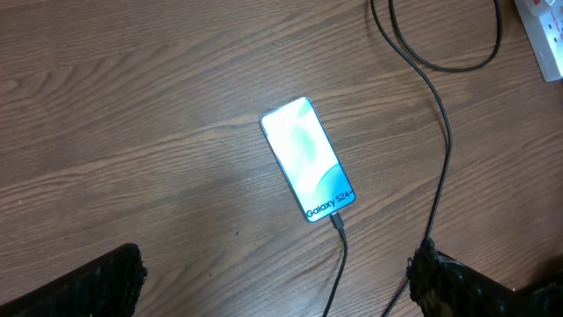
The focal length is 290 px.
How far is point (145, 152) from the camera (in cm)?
36.2
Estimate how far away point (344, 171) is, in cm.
39.3
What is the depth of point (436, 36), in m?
0.43
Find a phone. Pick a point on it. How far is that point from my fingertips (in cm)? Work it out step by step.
Where the fingertips would meet: pixel (279, 260), depth ≈ 9.5 cm
Phone: pixel (292, 127), depth ≈ 38.5 cm
Forward = object depth - fingertip depth = 38.5 - 9.5 = 29.0 cm
Right of the fingertips ≈ 1.5 cm
Down from the fingertips ≈ -7.6 cm
Distance = √(forward² + right² + down²) = √(29.0² + 1.5² + (-7.6)²) = 30.0 cm
